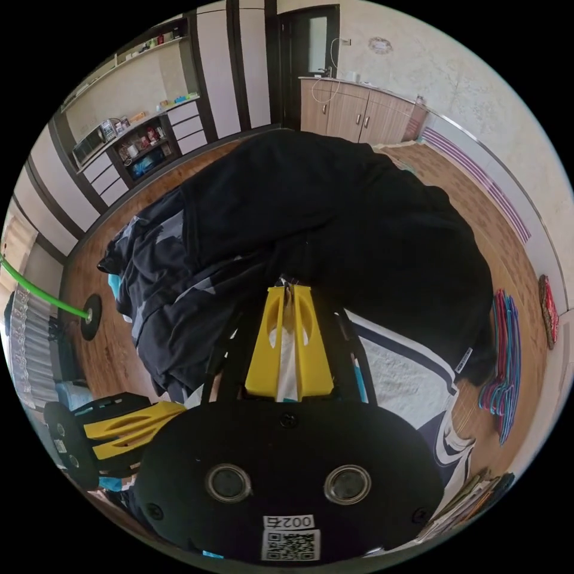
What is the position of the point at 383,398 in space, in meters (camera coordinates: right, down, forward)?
(0.105, 0.121, 0.142)

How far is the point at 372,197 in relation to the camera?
24.6cm

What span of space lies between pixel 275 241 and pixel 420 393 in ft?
0.896

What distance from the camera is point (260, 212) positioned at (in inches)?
8.96

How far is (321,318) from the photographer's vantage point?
0.293 ft

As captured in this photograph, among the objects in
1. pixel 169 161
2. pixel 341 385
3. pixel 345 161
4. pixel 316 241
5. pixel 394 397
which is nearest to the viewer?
pixel 341 385

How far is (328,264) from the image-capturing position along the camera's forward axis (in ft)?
0.693

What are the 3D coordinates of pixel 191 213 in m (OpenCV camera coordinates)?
(-0.167, -0.128, 0.239)

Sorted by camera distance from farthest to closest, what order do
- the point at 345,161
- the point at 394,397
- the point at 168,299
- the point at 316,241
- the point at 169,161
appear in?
1. the point at 169,161
2. the point at 345,161
3. the point at 316,241
4. the point at 168,299
5. the point at 394,397

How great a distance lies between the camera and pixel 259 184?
10.00 inches

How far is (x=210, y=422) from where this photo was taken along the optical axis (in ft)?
0.133

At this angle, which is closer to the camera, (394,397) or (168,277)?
(394,397)

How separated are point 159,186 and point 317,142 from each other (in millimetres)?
2174

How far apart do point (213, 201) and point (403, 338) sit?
1.101ft

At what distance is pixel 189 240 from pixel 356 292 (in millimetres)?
249

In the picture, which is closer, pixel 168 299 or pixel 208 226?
pixel 168 299

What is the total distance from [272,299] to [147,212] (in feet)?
1.052

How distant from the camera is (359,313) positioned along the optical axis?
0.189 meters

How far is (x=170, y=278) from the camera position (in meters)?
0.192

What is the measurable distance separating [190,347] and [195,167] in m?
2.296

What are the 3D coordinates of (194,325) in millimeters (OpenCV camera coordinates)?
(-104, 40, 164)

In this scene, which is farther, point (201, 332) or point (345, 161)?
point (345, 161)

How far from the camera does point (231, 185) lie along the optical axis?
250 millimetres
